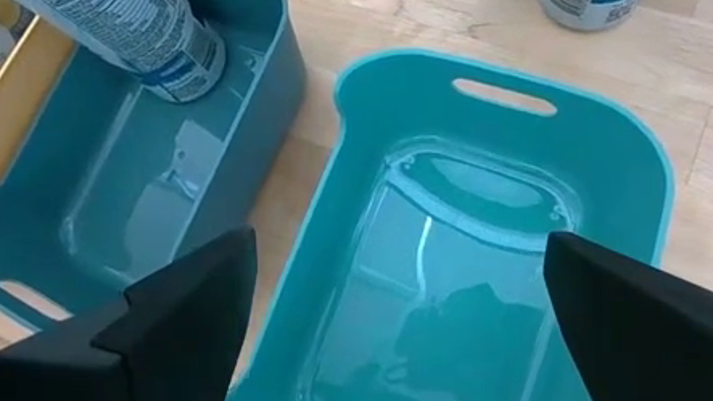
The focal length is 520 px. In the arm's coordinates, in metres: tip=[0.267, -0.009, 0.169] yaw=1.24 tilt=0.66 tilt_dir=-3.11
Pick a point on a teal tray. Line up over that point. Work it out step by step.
Teal tray: pixel (139, 169)
Where the gripper would land: (463, 272)
Offset right in the picture ≈ -0.202 m
Offset up in the picture ≈ 0.064 m
Picture right, in the arm's axes = (cos(yaw), sin(yaw)) = (cos(1.24), sin(1.24)) = (0.325, 0.946)
Picture up, in the arm's axes = (-sin(yaw), cos(yaw)) = (-0.946, 0.325)
Move = offset right · picture right + offset up · picture up = -0.202 · (0.325, 0.946) + 0.064 · (-0.946, 0.325) = (-0.126, -0.170) m
New position = tip + move = (0.267, -0.009) + (-0.126, -0.170) = (0.141, -0.179) m
Length of the move = √((-0.126)² + (-0.170)²) = 0.212 m
Lined up to begin with (within 0.02 m)? 0.212 ≥ 0.02, so no
